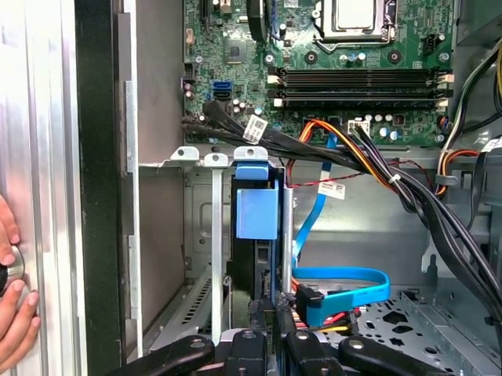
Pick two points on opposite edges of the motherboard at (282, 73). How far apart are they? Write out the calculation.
True span ≈ 23.5 cm
Opposite edges: (185, 73), (451, 73)
Span in the image = 451 - 185 = 266 px
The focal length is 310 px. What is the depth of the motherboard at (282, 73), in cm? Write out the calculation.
Distance from the camera = focal length · true span / span in the image = 310 · 23.5 / 266 = 27.4 cm
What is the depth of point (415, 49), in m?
0.277
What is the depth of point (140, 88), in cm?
20.6
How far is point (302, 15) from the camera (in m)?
0.283
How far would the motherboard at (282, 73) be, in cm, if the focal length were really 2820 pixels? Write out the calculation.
Distance from the camera = focal length · true span / span in the image = 2820 · 23.5 / 266 = 249.1 cm
